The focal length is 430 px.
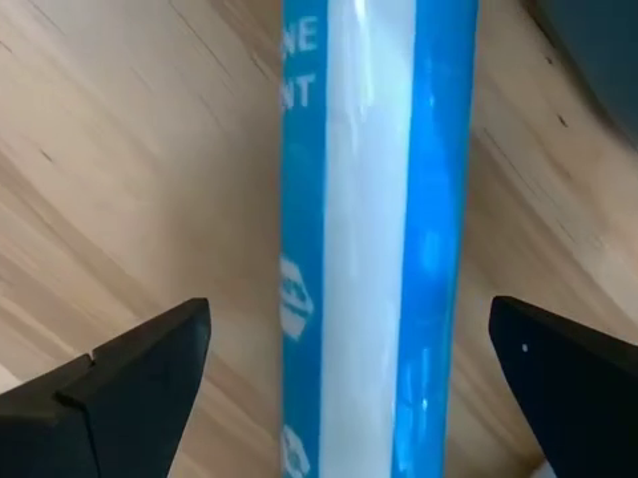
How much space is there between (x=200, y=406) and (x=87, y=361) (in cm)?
8.7

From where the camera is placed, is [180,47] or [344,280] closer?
[344,280]

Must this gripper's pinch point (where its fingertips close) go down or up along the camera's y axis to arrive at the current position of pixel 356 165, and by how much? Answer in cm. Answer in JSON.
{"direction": "up", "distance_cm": 3.4}

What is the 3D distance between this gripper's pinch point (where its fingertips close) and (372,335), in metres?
0.017

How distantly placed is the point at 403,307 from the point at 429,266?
11 millimetres

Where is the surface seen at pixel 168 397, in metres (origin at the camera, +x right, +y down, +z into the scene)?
(-0.029, 0.030, 0.081)

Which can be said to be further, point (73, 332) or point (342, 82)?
point (73, 332)

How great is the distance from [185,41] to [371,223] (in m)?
0.086

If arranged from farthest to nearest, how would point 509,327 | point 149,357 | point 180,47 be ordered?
point 180,47, point 509,327, point 149,357

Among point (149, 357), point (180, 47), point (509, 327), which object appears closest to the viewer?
point (149, 357)

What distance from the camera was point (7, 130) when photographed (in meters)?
0.130

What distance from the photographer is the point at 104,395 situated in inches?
2.40

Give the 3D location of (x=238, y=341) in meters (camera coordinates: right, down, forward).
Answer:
(-0.027, 0.035, 0.144)

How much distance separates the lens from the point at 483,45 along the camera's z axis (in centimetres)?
13.2

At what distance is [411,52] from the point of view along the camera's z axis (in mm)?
83

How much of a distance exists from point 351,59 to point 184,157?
0.071 m

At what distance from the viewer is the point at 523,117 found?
136 mm

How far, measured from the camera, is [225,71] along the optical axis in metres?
0.130

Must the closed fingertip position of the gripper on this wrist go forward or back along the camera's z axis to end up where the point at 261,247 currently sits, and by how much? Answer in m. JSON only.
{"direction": "forward", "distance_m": 0.030}

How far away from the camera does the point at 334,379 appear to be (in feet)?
0.314

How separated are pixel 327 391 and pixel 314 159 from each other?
0.052 m

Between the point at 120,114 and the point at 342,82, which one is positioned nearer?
the point at 342,82

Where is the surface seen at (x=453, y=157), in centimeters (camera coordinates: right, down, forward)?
(2.9, -1.8, 9.2)

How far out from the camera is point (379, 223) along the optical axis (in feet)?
0.290

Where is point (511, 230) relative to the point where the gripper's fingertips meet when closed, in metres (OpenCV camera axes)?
(0.054, -0.022, 0.033)

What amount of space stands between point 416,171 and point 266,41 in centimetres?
7.2

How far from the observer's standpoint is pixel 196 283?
0.460ft
